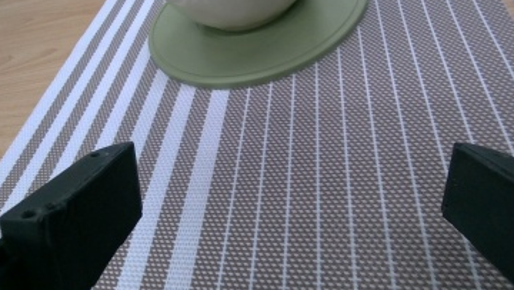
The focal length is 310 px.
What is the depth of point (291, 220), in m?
0.13
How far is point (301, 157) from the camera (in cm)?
14.4
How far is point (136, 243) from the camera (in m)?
0.14
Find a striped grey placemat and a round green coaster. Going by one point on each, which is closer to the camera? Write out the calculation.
Striped grey placemat: at (293, 165), depth: about 14.3 cm
Round green coaster: at (209, 57), depth: about 19.7 cm
Depths: 14.3 < 19.7
Answer: striped grey placemat
